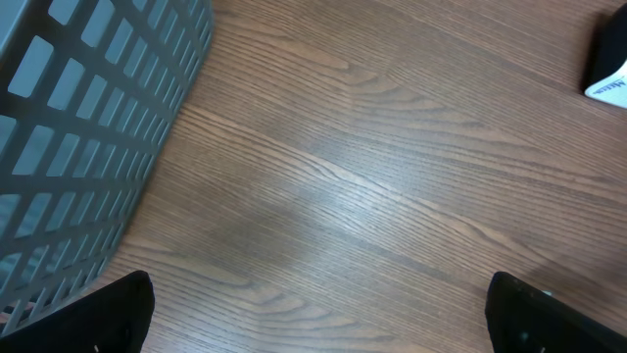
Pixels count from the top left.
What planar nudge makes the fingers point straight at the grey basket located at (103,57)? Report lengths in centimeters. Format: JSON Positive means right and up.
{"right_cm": -11.9, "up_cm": 5.5}
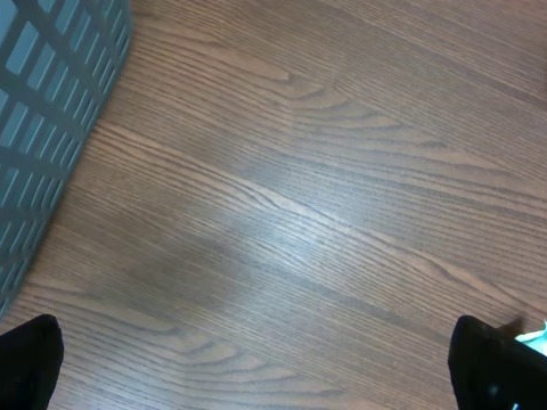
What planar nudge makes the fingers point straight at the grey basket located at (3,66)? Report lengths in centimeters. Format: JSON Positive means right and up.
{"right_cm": -11.9, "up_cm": 5.5}
